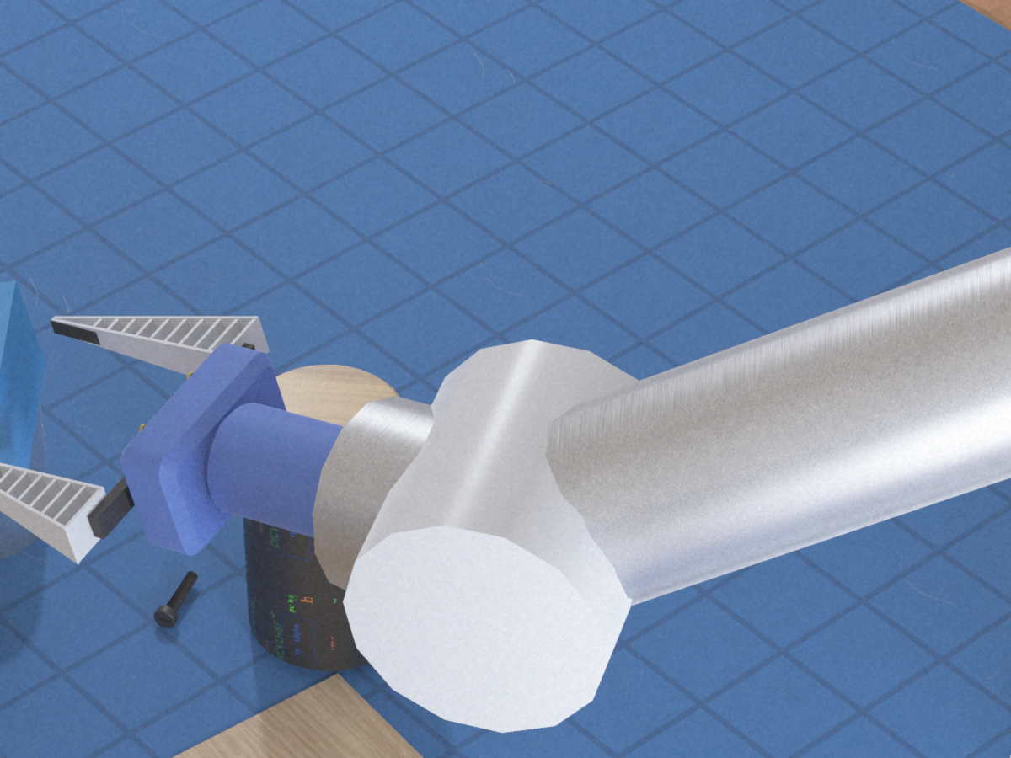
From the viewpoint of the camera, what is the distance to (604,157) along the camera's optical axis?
2207mm

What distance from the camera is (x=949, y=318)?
1.45m

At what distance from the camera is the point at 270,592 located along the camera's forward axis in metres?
1.86

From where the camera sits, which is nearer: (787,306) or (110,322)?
(110,322)

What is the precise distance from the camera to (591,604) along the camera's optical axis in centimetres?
148.4

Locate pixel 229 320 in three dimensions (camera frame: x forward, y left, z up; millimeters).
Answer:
(1680, 117, 25)

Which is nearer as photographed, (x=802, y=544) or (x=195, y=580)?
(x=802, y=544)

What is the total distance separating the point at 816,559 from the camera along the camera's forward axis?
195.6 centimetres

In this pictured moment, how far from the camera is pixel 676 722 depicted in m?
1.87

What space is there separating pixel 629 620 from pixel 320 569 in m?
0.17

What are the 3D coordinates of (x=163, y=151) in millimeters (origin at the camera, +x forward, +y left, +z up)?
(2211, 191, 127)

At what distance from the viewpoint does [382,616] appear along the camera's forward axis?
4.983 feet

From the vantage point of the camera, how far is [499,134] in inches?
87.55

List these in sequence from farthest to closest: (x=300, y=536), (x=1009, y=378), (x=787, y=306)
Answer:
(x=787, y=306) → (x=300, y=536) → (x=1009, y=378)

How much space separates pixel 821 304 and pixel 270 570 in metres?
0.40

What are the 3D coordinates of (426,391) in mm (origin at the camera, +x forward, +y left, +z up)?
(2054, 41, -6)

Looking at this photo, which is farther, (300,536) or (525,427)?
(300,536)

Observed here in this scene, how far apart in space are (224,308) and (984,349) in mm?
742

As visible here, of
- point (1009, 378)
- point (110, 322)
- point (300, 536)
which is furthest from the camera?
point (300, 536)

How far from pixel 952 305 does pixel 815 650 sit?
0.48 m

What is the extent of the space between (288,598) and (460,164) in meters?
0.42

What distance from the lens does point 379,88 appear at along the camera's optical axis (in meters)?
2.26

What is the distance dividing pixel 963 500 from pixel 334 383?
346mm
